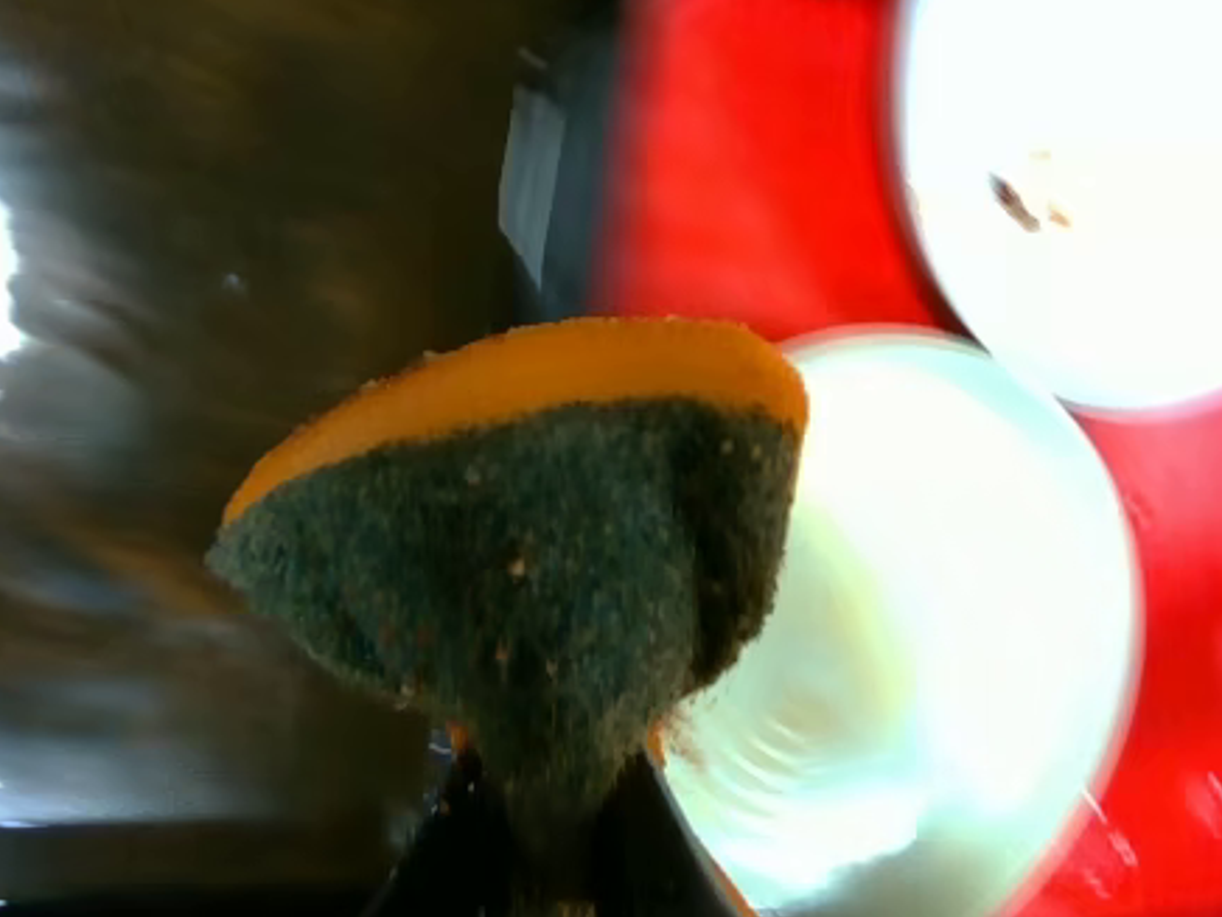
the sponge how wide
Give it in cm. About 4.8 cm, judging by the image.
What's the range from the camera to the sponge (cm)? Estimated at 7.7 cm.
